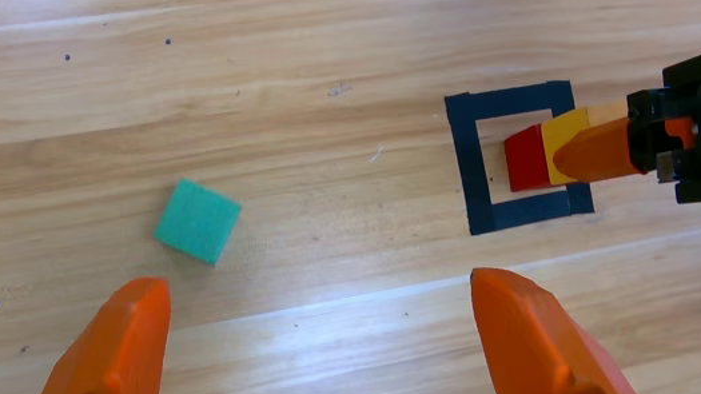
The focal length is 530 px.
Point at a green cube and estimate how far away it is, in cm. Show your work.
Pixel: (198, 222)
Opposite edges: (167, 207), (229, 236)
Size in pixels = √((229 − 167)² + (236 − 207)²) = 68 px
Physical size ≈ 4.0 cm
Distance = focal length × physical size / size in pixels = 530 × 4.0 / 68 = 31.2 cm
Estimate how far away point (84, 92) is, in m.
0.348
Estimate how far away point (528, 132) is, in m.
0.356
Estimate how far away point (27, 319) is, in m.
0.336
